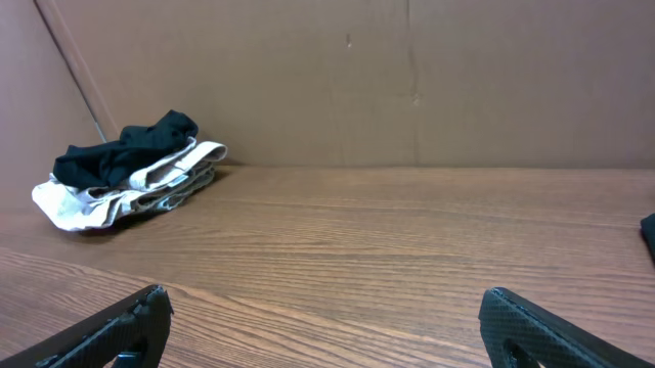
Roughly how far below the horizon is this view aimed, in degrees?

25

